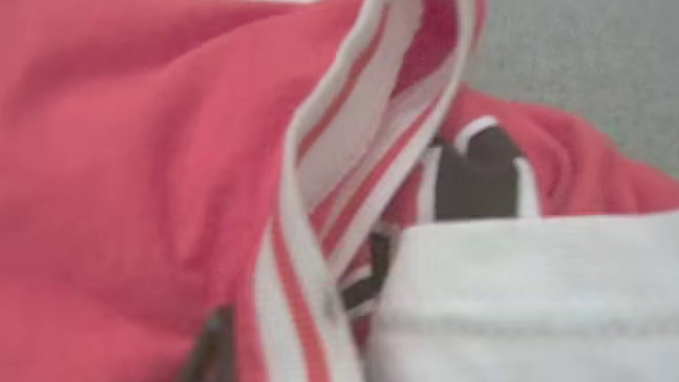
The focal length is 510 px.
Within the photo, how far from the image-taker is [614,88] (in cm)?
17.4

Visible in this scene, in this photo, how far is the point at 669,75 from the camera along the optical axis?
181 millimetres

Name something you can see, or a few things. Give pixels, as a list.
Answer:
- garment (17, 248)

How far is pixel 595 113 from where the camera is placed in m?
0.165

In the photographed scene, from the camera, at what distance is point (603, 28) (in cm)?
19.9

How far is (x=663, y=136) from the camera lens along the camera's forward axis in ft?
0.528

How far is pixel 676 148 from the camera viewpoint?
0.158 m

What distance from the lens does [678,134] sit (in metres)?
0.162
